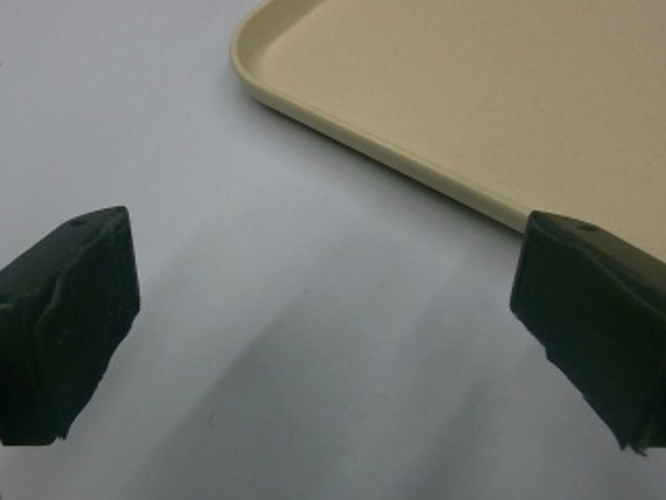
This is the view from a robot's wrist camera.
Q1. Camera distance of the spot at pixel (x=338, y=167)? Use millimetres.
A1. 155

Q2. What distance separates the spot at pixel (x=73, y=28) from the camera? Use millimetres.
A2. 221

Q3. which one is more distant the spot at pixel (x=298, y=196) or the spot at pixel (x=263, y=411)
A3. spot at pixel (x=298, y=196)

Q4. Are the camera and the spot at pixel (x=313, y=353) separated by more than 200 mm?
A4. no

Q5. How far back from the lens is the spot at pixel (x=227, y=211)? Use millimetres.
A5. 146

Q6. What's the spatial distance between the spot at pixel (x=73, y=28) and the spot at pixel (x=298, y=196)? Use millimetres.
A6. 172

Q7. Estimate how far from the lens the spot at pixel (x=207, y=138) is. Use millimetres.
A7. 166

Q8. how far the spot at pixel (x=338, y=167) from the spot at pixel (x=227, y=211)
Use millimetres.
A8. 40

